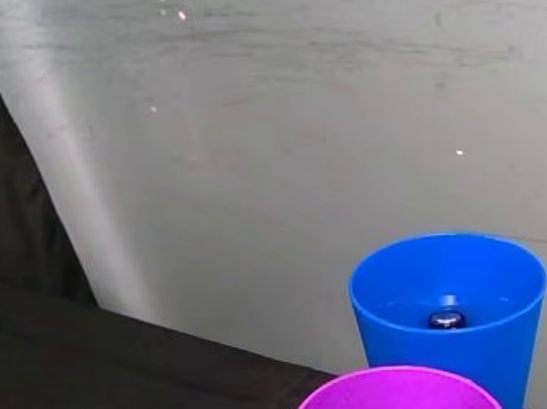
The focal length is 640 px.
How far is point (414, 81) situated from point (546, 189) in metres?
0.165

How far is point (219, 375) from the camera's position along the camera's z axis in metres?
0.450

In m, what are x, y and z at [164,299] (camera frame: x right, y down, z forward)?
(-0.172, 0.154, 1.049)

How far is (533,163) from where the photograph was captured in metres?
0.588

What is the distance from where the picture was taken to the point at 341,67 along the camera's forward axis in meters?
0.661

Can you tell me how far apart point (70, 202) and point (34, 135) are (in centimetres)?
10.8

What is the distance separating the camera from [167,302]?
1.051 metres

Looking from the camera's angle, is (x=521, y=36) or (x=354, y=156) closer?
(x=521, y=36)

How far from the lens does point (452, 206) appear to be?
2.167ft

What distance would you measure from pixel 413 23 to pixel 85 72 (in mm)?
473

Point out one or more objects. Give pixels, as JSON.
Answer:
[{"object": "blue cup", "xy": [448, 320]}]

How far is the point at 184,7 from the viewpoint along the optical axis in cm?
74.2

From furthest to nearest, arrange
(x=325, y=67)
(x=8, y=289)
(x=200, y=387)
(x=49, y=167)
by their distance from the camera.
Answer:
(x=49, y=167) > (x=325, y=67) > (x=8, y=289) > (x=200, y=387)

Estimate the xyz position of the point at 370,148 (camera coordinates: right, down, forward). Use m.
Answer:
(0.106, -0.060, 0.686)

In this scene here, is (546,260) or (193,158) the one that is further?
(193,158)

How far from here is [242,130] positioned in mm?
779

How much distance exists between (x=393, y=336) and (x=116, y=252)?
904 millimetres

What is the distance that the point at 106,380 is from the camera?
47.1 centimetres
